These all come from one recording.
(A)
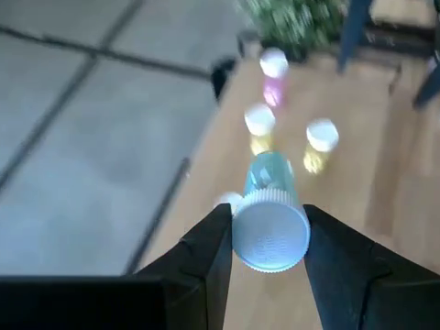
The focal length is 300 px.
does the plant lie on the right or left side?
right

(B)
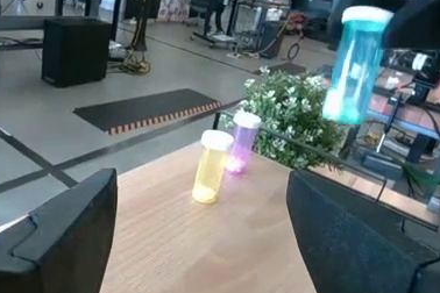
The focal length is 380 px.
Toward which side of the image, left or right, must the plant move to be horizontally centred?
left

